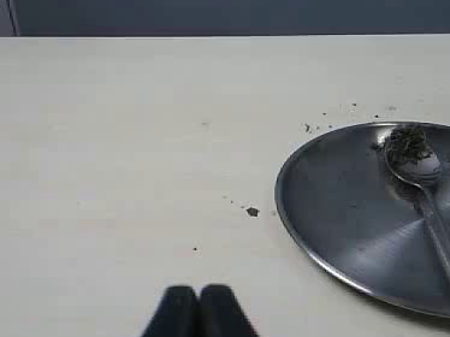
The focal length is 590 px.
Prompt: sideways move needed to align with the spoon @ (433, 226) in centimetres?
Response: It comes to 15.5 centimeters right.

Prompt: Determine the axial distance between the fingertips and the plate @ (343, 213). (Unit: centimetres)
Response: That'd be 26.4 centimeters.

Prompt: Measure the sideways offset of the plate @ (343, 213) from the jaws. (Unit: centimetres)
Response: About 10.1 centimeters right.

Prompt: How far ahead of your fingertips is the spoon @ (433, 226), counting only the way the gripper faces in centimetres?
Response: It's 24.6 centimeters.

